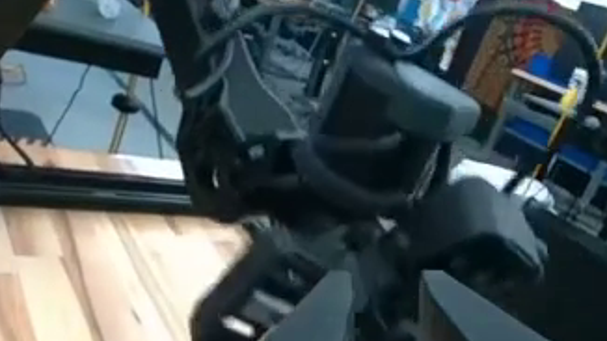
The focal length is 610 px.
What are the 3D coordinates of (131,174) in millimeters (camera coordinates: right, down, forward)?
(-236, 6, 846)

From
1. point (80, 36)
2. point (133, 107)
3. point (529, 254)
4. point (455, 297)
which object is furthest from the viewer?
point (133, 107)

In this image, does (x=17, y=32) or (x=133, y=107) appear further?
(x=133, y=107)

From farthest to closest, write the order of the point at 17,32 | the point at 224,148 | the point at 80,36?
the point at 80,36
the point at 17,32
the point at 224,148

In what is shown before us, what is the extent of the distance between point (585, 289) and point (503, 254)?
88.44 inches

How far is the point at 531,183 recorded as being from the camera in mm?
2787

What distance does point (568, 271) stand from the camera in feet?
7.475

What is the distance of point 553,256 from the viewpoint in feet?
7.587

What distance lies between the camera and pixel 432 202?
294 millimetres

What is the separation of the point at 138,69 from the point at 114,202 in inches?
14.53

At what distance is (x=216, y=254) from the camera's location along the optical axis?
73.9cm

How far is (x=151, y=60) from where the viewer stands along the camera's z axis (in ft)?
3.458

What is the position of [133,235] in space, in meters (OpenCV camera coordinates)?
(-0.199, 0.077, 0.717)

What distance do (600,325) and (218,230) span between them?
1.943 m

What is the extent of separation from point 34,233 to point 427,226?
0.507m

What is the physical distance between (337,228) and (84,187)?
0.530 m

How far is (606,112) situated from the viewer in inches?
111.28

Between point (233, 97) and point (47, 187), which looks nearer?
point (233, 97)

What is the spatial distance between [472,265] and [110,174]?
63.6cm

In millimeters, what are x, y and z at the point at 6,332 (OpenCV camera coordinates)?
(-243, 133, 501)

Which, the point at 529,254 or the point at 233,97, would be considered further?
the point at 233,97

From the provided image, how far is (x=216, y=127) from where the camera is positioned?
0.357 metres

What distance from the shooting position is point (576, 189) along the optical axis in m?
4.865
